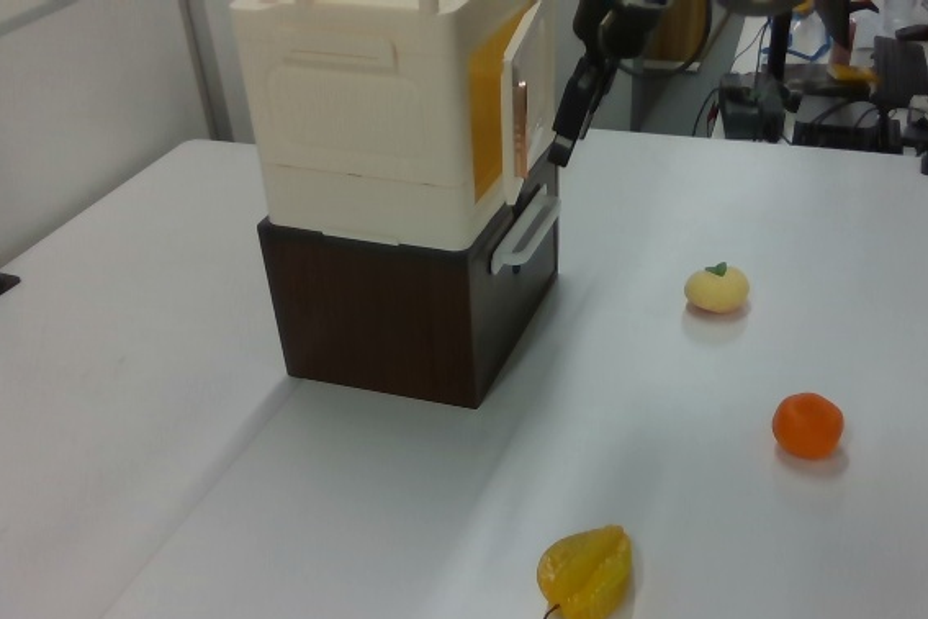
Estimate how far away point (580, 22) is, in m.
0.929
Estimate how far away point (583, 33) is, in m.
0.928
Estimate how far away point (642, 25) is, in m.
0.912
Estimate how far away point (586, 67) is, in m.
0.942
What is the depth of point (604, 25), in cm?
91.1
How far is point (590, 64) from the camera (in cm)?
93.8
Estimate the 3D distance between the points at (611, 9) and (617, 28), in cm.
1.8
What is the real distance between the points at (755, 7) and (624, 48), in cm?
16.1
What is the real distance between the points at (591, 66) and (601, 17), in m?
0.047
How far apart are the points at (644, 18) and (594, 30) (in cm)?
4.6
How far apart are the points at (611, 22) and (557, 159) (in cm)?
14.9
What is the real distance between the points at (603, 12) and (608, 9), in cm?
0.5
